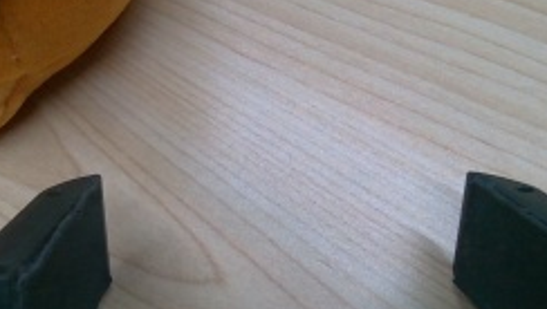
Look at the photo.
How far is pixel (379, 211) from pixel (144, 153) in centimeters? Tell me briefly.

Just about 5.8 cm.

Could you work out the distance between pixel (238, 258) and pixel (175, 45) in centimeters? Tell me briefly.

I'd say 6.5 cm.

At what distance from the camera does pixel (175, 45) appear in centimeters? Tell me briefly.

Close to 13.8 cm.

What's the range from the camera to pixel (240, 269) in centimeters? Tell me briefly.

10.5 cm.

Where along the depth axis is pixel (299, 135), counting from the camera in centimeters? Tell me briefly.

12.4 cm or so.

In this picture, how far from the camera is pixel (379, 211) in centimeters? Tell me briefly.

11.5 cm or so.

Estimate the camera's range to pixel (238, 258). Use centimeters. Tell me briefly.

Pixel (238, 258) sits about 10.7 cm away.

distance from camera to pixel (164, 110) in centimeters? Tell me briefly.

Pixel (164, 110) sits about 12.6 cm away.

